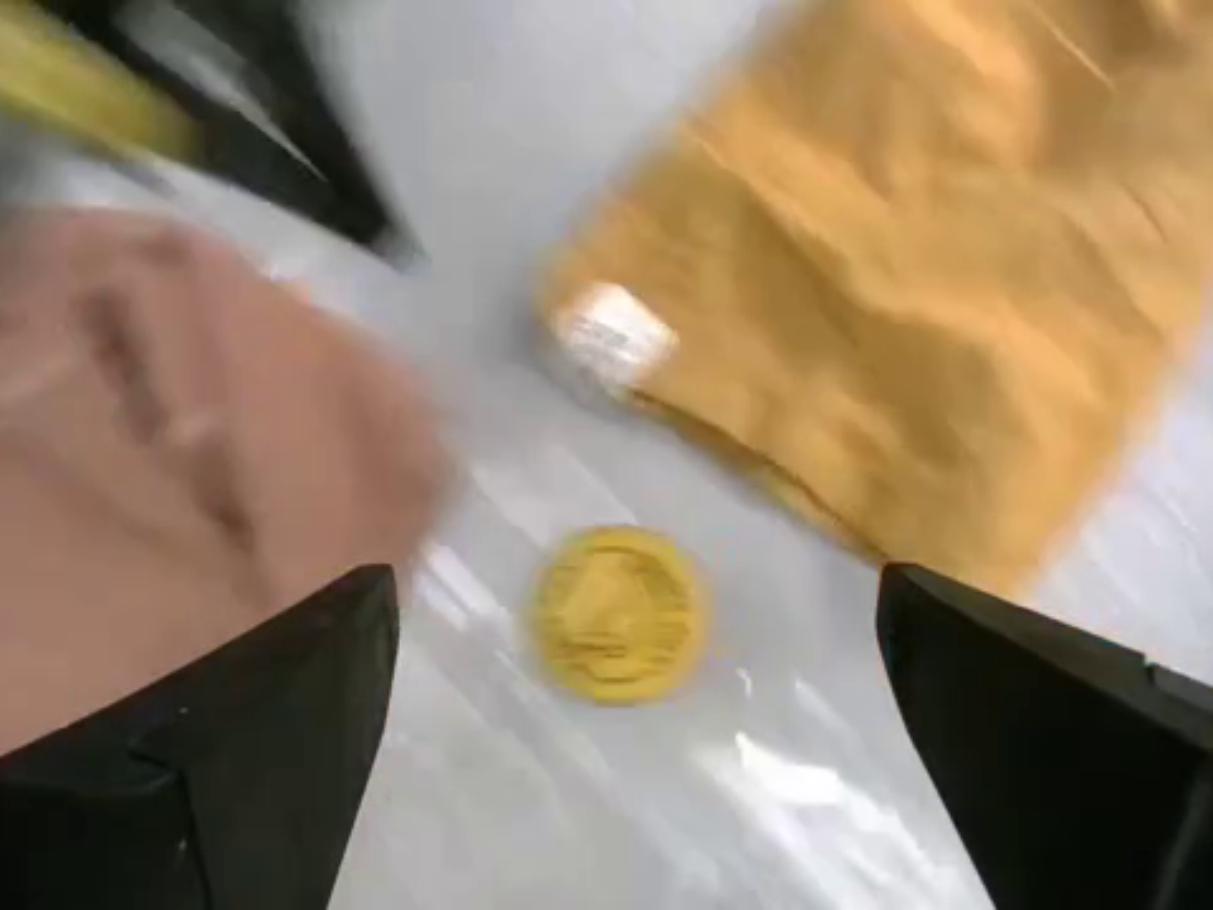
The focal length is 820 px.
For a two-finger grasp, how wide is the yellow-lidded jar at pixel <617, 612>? 2.8 in
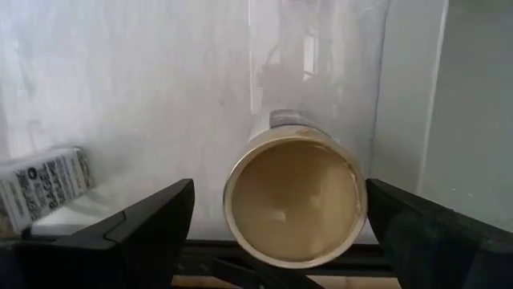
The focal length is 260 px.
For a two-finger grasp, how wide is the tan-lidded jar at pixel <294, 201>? 2.3 in
